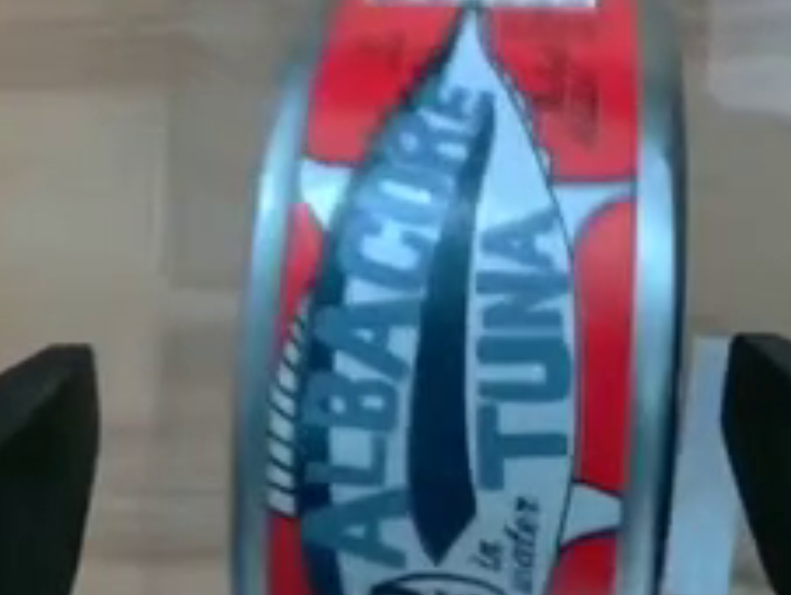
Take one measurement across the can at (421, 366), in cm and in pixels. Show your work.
True size: about 3.5 cm
Edges: (240, 361), (678, 374)
Size in the image = sqrt((678 - 240)^2 + (374 - 361)^2) = 438 px
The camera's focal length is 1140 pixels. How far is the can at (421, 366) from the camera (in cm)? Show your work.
Distance = focal length * true size / size in the image = 1140 * 3.5 / 438 = 9.1 cm
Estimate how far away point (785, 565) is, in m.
0.096
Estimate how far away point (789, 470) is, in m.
0.095
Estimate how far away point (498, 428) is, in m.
0.089
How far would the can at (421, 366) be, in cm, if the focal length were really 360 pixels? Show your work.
Distance = focal length * true size / size in the image = 360 * 3.5 / 438 = 2.9 cm
